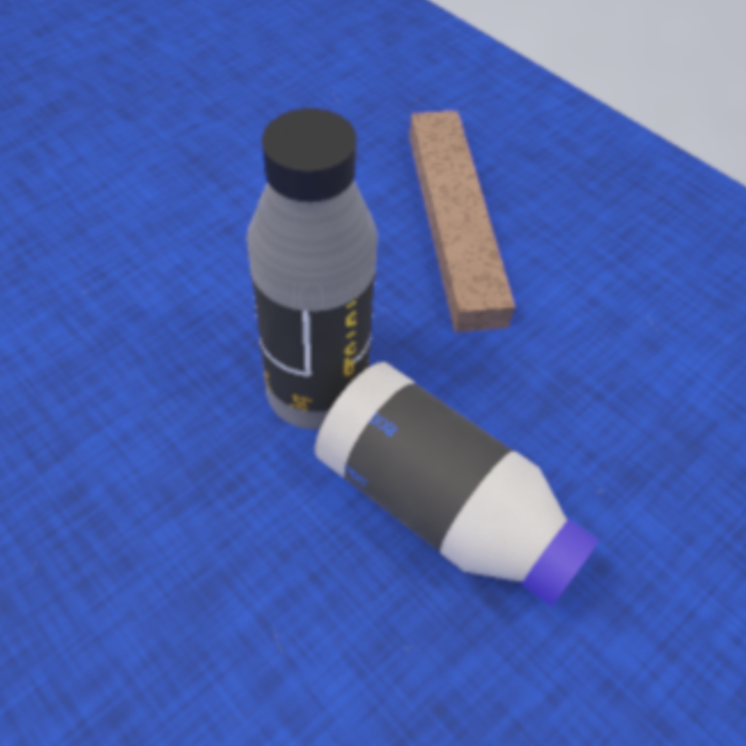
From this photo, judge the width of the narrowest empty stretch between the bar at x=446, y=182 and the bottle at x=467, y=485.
about 5.4 centimeters
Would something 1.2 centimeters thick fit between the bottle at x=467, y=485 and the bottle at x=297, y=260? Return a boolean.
false
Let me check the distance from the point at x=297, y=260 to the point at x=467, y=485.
about 10.0 centimeters
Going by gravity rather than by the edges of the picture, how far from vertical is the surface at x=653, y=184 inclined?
about 90°
